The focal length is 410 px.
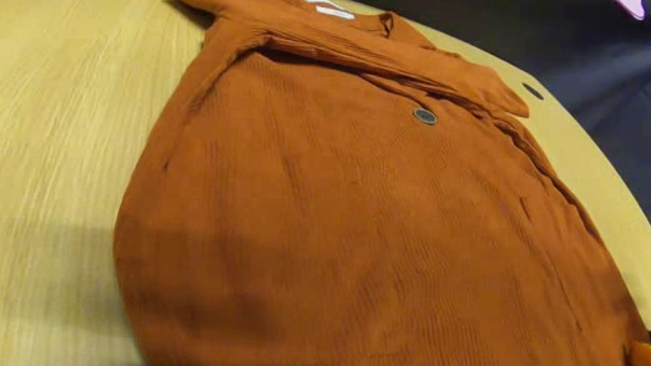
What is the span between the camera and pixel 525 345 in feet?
0.624

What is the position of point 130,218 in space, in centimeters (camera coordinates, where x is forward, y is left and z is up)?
(15.5, 8.3, -1.4)

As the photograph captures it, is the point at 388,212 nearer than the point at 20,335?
No

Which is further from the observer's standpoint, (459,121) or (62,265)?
(459,121)

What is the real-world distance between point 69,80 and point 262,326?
22.0 cm

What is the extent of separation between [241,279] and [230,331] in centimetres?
2.6

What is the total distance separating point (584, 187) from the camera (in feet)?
1.525

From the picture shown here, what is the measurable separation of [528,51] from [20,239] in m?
0.934

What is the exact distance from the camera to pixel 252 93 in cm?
26.4

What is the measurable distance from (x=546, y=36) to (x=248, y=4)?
691mm

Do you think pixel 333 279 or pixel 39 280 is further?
pixel 333 279

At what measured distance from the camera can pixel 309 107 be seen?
27.6 cm

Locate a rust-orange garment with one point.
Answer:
[361,255]

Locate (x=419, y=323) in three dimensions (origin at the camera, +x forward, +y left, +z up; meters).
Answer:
(0.173, -0.046, -0.072)

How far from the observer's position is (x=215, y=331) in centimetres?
13.4

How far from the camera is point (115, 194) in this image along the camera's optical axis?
0.547ft

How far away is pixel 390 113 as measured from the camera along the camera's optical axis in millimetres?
311

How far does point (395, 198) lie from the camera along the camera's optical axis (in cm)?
23.3
